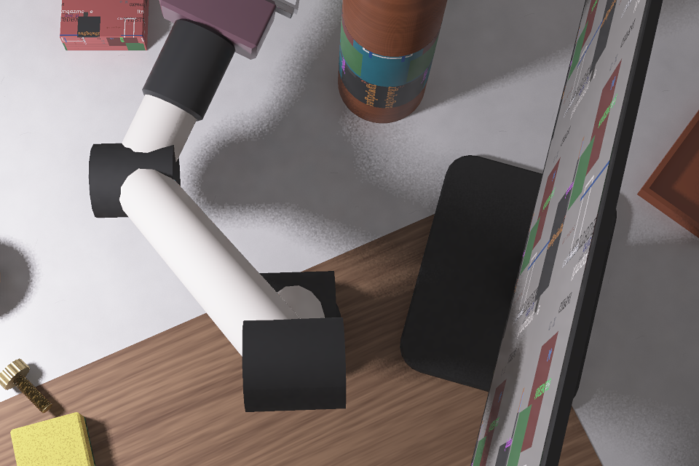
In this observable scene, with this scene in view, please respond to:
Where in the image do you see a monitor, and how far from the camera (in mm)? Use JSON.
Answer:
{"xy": [553, 255], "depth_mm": 798}

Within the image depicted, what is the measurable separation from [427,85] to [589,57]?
0.257 metres

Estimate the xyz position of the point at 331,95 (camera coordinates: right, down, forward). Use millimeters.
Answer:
(-18, -137, 1131)

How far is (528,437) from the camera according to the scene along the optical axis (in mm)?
685

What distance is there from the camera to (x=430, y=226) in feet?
3.595

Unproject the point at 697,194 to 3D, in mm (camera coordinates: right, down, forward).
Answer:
(340, -38, 1112)

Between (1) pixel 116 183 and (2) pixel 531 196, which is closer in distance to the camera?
(1) pixel 116 183

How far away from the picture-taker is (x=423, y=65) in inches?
40.19

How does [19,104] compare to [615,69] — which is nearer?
[615,69]

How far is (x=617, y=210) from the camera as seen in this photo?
3.635 feet

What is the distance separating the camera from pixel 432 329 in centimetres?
105.8

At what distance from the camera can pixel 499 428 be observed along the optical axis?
0.823 meters

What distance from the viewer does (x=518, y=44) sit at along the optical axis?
3.784ft

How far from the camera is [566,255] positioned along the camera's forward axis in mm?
734

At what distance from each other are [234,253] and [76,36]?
1.188ft

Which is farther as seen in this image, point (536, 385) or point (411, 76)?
point (411, 76)

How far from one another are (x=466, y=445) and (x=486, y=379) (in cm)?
6.3

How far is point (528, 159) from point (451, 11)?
0.575 ft
